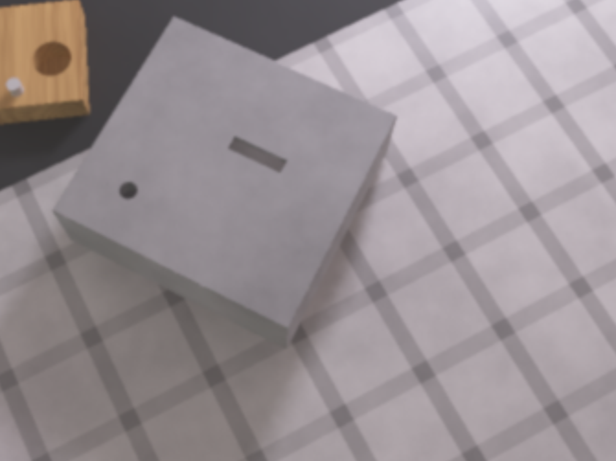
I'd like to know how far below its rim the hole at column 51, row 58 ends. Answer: 2 centimeters
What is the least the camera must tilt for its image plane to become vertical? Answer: 71 deg
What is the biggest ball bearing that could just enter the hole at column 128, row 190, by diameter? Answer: 1 centimeter
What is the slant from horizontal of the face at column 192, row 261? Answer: 0 deg
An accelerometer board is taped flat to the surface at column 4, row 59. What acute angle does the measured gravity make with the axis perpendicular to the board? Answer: 0 deg
